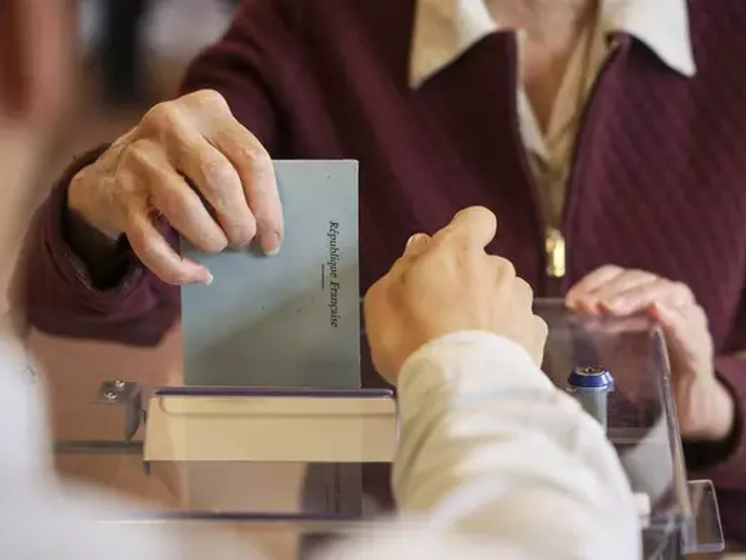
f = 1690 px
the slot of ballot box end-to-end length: 0.12 m
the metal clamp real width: 0.02 m
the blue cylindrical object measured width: 0.02 m
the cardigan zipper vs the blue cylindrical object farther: the cardigan zipper
